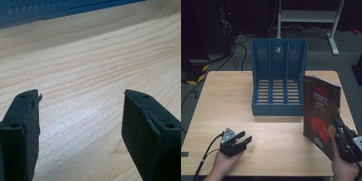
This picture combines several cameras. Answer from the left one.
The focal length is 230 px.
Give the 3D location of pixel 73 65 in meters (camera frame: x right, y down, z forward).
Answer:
(-0.014, -0.019, 0.180)

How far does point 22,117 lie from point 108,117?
0.287 ft

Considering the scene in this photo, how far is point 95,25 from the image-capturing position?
0.23 meters

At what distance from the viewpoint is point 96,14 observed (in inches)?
9.61

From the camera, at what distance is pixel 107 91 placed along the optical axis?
0.17m

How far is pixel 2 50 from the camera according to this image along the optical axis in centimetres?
17.0

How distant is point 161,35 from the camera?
250mm

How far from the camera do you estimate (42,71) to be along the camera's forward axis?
0.547 ft

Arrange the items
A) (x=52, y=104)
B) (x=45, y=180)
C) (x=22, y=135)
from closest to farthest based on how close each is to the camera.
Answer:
(x=22, y=135)
(x=45, y=180)
(x=52, y=104)

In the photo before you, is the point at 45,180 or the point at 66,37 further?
the point at 66,37

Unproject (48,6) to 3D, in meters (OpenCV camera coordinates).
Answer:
(-0.038, -0.075, 0.203)

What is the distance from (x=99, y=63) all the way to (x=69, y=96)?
48 millimetres

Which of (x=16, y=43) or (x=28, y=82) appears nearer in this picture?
(x=28, y=82)

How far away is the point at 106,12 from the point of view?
0.25 metres

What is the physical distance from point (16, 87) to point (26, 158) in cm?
8.6

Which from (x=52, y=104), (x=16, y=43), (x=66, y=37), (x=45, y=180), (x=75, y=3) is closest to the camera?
(x=45, y=180)

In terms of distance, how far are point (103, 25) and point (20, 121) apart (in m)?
0.18

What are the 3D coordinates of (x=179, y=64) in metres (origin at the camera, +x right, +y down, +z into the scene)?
(0.079, -0.023, 0.221)

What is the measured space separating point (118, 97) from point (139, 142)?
0.09 metres

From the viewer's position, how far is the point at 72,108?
151mm

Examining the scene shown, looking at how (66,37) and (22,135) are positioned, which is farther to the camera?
(66,37)

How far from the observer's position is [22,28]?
0.19 m
